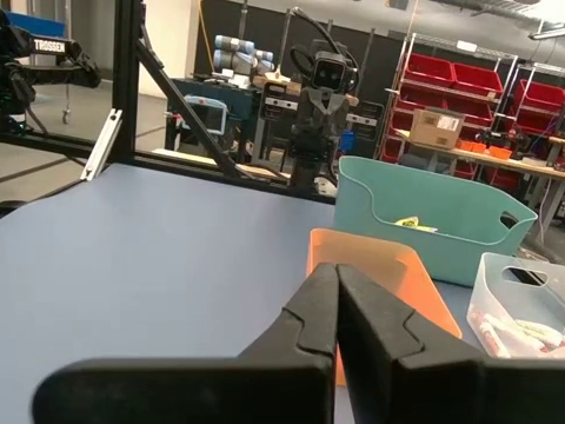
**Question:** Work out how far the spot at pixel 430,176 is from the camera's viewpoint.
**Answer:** Depth: 628 mm.

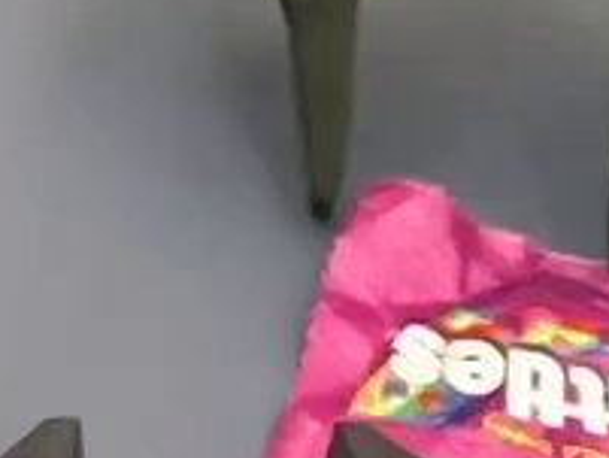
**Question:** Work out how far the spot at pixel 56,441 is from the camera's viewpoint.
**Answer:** Depth: 94 mm.

